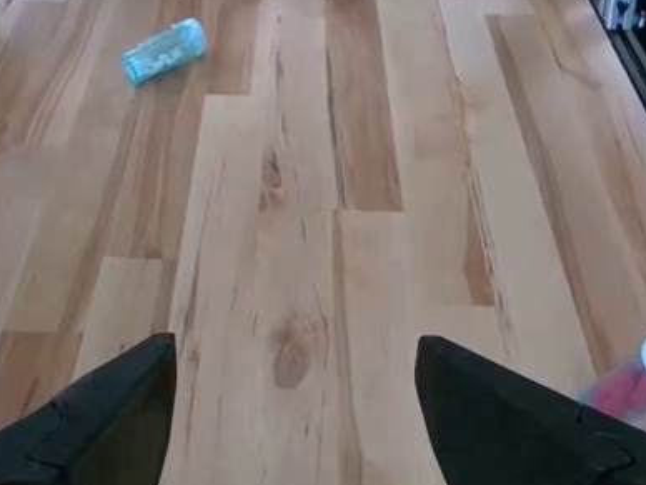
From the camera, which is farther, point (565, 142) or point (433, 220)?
point (565, 142)

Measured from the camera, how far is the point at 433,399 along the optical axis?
10.0cm

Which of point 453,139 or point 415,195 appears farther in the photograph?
point 453,139

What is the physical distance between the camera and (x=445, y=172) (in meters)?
0.362

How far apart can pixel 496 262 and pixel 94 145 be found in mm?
265

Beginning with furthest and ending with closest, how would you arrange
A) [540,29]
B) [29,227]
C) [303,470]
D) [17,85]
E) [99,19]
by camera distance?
1. [540,29]
2. [99,19]
3. [17,85]
4. [29,227]
5. [303,470]

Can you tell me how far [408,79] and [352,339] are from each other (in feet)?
0.724

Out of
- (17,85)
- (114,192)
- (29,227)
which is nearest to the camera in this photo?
(29,227)

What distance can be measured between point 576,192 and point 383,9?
224mm

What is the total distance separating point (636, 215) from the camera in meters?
0.355

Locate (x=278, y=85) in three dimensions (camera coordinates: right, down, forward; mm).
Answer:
(-34, -115, 400)

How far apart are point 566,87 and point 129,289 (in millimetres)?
346

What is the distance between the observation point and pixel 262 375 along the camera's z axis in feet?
0.878

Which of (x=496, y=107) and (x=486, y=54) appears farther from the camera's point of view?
(x=486, y=54)

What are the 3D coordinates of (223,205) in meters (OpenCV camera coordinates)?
(-0.062, -0.023, 0.330)

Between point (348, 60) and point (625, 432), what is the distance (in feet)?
1.274

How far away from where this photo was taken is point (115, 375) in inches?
3.10

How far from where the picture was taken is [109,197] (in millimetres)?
325

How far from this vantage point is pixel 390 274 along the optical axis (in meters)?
0.311

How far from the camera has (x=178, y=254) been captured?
30.5 cm

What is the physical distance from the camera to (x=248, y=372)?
26.8 centimetres

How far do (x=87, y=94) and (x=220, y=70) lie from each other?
99 millimetres

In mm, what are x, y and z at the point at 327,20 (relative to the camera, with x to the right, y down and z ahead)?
(2, -181, 454)
